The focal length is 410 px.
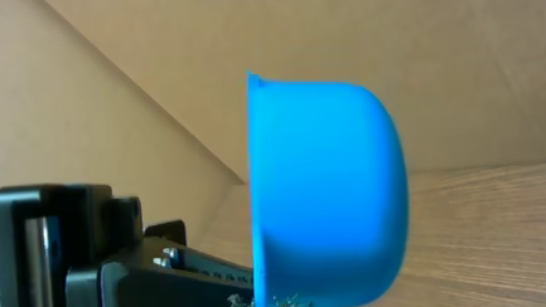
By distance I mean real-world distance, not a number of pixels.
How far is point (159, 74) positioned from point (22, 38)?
0.859ft

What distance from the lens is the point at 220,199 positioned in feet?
3.295

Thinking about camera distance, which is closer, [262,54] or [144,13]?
[262,54]

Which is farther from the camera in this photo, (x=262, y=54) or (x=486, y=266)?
(x=262, y=54)

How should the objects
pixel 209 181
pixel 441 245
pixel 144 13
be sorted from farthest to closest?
pixel 209 181
pixel 144 13
pixel 441 245

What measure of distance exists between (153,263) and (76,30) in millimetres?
828

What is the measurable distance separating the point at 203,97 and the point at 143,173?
0.820ft

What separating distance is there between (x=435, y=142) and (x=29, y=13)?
751 mm

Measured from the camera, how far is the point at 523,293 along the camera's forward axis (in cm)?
39.0

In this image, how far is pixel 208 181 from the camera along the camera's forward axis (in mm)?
989

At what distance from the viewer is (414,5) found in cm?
40.3

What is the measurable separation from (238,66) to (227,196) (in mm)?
465

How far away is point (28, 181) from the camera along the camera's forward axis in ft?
2.516

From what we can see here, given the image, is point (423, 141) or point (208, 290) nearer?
point (208, 290)

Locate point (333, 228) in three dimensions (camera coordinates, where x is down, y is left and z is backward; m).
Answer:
(0.018, -0.014, -0.096)

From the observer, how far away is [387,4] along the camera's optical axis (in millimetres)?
416

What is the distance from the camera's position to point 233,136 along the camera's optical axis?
826 mm

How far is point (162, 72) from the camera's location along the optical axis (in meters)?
0.760

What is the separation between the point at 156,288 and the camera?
11.4 centimetres

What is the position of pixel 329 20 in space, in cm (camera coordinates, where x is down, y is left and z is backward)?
(-15.0, -6.4, -47.0)

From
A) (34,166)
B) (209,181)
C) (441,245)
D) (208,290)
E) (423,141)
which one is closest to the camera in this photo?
(208,290)

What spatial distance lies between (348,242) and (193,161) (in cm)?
89.4

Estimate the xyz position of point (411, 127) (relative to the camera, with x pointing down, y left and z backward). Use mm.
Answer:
(-34, -184, -542)
